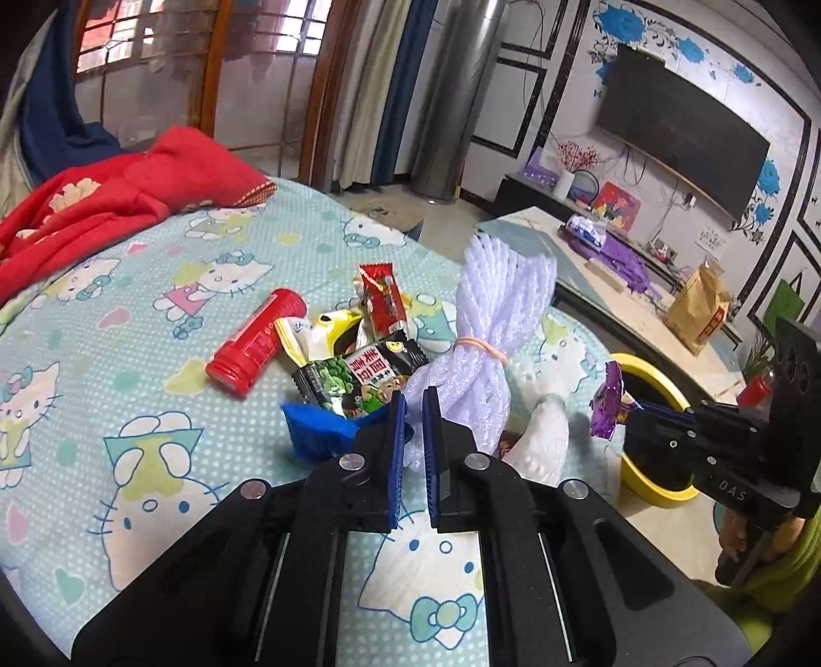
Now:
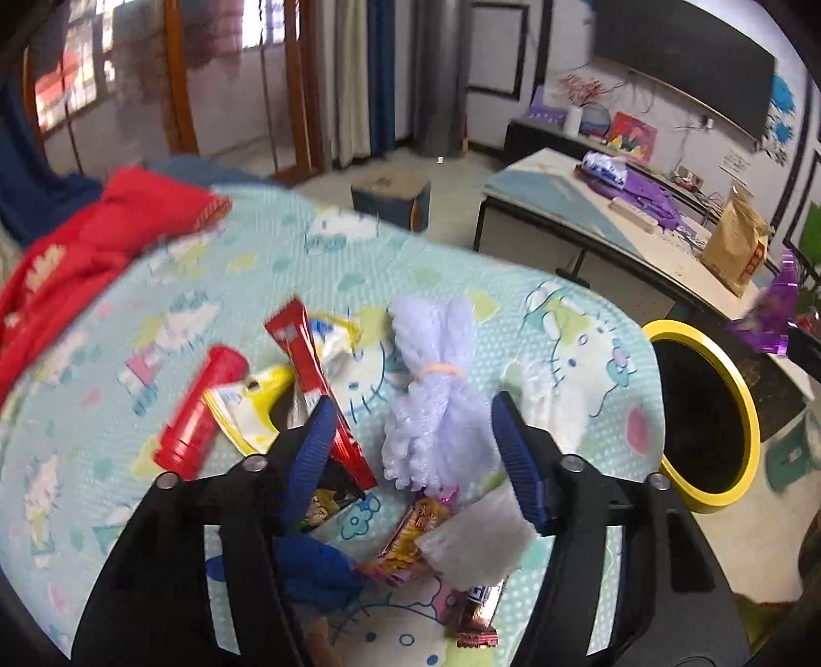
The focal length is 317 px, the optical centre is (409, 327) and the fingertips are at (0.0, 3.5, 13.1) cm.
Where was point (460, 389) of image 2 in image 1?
[494, 361]
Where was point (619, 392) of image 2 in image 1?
[589, 382]
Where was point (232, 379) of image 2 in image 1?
[296, 315]
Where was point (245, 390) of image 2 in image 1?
[318, 321]
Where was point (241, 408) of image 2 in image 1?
[313, 335]
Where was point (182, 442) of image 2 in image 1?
[244, 354]
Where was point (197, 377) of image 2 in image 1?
[262, 308]
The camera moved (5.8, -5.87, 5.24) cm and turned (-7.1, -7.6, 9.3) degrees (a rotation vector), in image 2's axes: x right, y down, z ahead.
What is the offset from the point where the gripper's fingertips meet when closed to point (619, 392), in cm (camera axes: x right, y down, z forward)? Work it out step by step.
Same point in image 1: (589, 382)
Lens distortion: too large to triangulate
Depth ≈ 19.2 cm
Right of the camera ≈ 15.3 cm
Down from the camera ≈ 4.8 cm
From the fingertips = (right, down, depth) - fingertips = (15.3, 4.8, 19.2) - (0.0, 3.5, 13.1) = (15.3, 1.3, 6.1) cm
Between the fingers? no
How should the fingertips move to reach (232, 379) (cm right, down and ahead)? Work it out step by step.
Same point in image 1: (296, 315)
Lens distortion: too large to triangulate
Depth ≈ 17.9 cm
Right of the camera ≈ -11.4 cm
Down from the camera ≈ 3.4 cm
From the fingertips = (right, down, depth) - fingertips = (-11.4, 3.4, 17.9) - (0.0, 3.5, 13.1) = (-11.4, -0.1, 4.8) cm
Between the fingers? no
